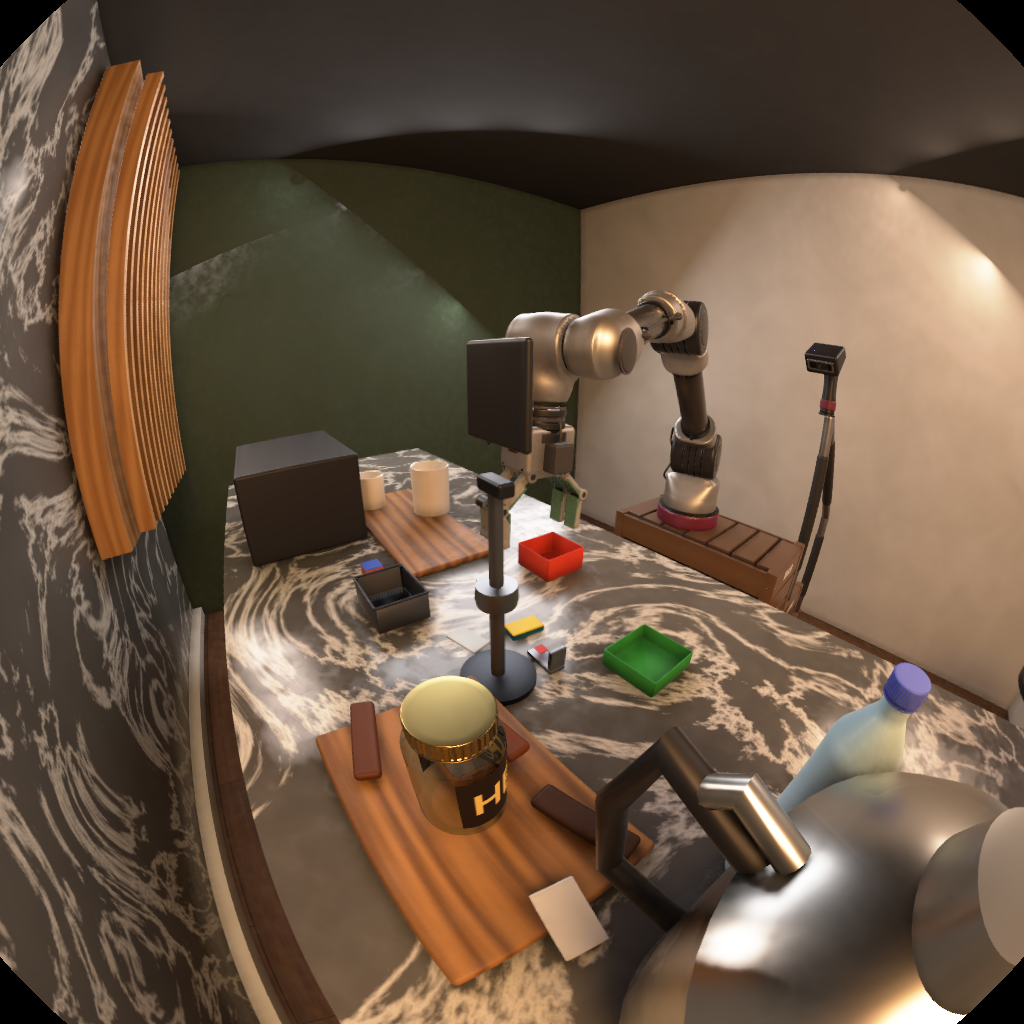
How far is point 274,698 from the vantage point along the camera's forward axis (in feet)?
1.569

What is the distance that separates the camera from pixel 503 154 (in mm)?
1682

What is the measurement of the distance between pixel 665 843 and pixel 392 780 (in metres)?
0.302

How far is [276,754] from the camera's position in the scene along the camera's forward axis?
39.0 centimetres

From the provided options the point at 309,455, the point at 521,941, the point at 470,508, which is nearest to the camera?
the point at 521,941

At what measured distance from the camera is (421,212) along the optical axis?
76.33 inches

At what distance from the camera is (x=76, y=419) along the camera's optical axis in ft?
2.099

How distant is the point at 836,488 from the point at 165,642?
3.280 metres

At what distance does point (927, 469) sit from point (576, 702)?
83.48 inches

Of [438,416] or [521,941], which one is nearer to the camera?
[521,941]

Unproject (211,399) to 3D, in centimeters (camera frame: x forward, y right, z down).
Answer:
(163.8, -153.1, -57.3)

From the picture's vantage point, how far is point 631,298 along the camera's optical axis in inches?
97.82

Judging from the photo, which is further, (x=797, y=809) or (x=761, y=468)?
(x=761, y=468)

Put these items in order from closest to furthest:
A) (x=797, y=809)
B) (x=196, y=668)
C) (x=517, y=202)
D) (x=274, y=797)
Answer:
(x=797, y=809), (x=274, y=797), (x=196, y=668), (x=517, y=202)

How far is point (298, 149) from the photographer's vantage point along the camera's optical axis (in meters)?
1.304

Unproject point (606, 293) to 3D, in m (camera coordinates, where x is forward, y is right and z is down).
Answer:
(2.639, 0.690, -1.594)

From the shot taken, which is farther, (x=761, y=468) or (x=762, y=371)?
(x=761, y=468)

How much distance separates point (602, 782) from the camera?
0.387 meters

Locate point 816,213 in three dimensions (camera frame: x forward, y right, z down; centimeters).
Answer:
(131.2, 160.6, -157.4)

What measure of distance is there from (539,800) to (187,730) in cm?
159.3

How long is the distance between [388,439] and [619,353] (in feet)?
6.991

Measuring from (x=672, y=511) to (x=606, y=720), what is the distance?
685mm

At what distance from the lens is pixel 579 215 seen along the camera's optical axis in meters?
2.572
